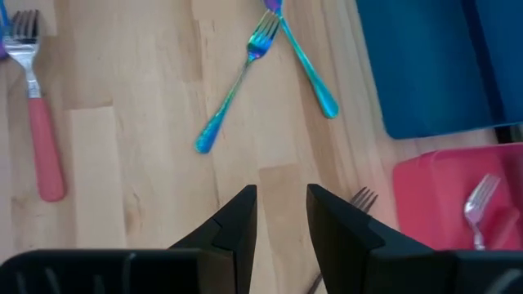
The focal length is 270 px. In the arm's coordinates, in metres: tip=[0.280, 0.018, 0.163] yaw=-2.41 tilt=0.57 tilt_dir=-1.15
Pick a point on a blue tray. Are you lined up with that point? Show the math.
Blue tray: at (445, 43)
Spot straight below the gripper: (238, 196)
Offset right in the picture: about 0.287 m
Offset up in the picture: about 0.211 m
Picture right, in the arm's axes = (cos(yaw), sin(yaw)) = (cos(-2.41), sin(-2.41)) = (-0.744, -0.668)
Picture up, in the arm's axes = (-sin(yaw), cos(yaw)) = (0.668, -0.744)
Move = offset right * picture right + offset up * picture up = 0.287 * (-0.744, -0.668) + 0.211 * (0.668, -0.744) = (-0.073, -0.349) m
New position = tip + move = (0.280, 0.018) + (-0.073, -0.349) = (0.207, -0.331) m
Length of the move = sqrt((-0.073)^2 + (-0.349)^2) = 0.357 m
Lined up (within 0.02 m)? 0.357 >= 0.02, so no
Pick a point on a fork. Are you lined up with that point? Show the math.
Fork: at (260, 41)
Spot straight below the gripper: (238, 196)
Offset right in the picture: about 0.021 m
Offset up in the picture: about 0.176 m
Picture right, in the arm's axes = (cos(yaw), sin(yaw)) = (cos(-2.41), sin(-2.41)) = (-0.744, -0.668)
Picture up, in the arm's axes = (-sin(yaw), cos(yaw)) = (0.668, -0.744)
Move = offset right * picture right + offset up * picture up = 0.021 * (-0.744, -0.668) + 0.176 * (0.668, -0.744) = (0.102, -0.145) m
New position = tip + move = (0.280, 0.018) + (0.102, -0.145) = (0.382, -0.127) m
Length of the move = sqrt(0.102^2 + (-0.145)^2) = 0.177 m
Lined up (within 0.02 m)? 0.177 >= 0.02, so no
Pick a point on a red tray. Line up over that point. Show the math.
Red tray: at (454, 171)
Spot straight below the gripper: (238, 196)
Offset right in the picture: about 0.279 m
Offset up in the picture: about 0.032 m
Picture right, in the arm's axes = (cos(yaw), sin(yaw)) = (cos(-2.41), sin(-2.41)) = (-0.744, -0.668)
Picture up, in the arm's axes = (-sin(yaw), cos(yaw)) = (0.668, -0.744)
Move = offset right * picture right + offset up * picture up = 0.279 * (-0.744, -0.668) + 0.032 * (0.668, -0.744) = (-0.186, -0.210) m
New position = tip + move = (0.280, 0.018) + (-0.186, -0.210) = (0.094, -0.192) m
Length of the move = sqrt((-0.186)^2 + (-0.210)^2) = 0.281 m
Lined up before the move (within 0.02 m)? 0.281 >= 0.02, so no
